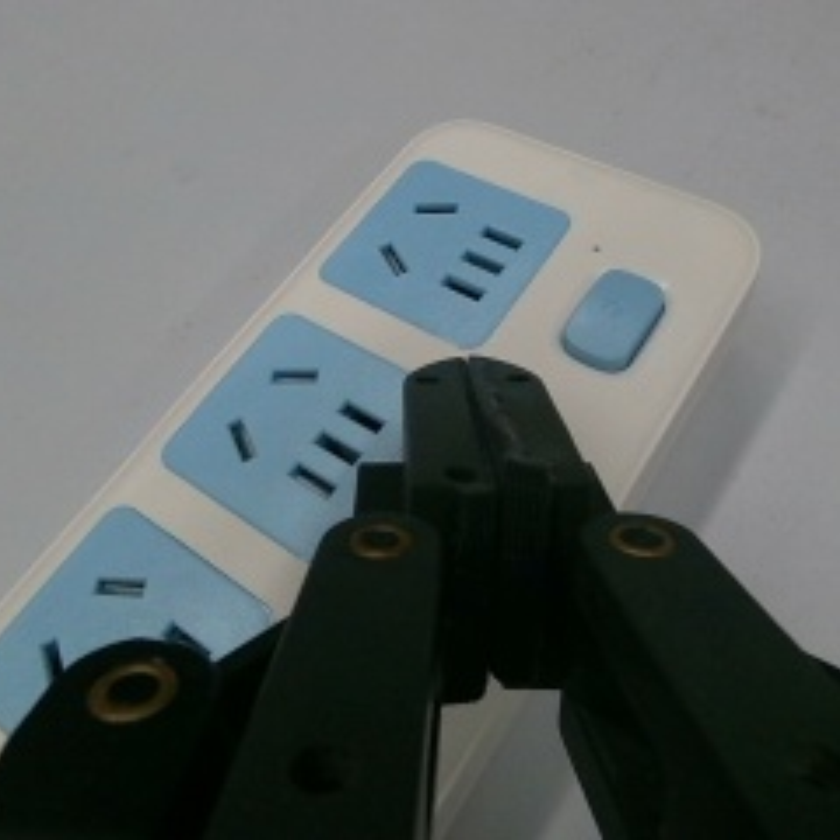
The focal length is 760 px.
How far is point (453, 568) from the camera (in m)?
0.079
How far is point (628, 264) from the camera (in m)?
0.129
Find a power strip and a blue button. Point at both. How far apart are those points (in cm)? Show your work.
Power strip: pixel (519, 253), depth ≈ 13.3 cm
Blue button: pixel (621, 306), depth ≈ 12.3 cm
Offset across the image ≈ 1.8 cm
Depth offset = 13.3 − 12.3 = 1.0 cm
Distance = √(offset across the image² + depth offset²) = √(1.8² + 1.0²) = 2.1 cm
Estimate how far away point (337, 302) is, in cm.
13.3
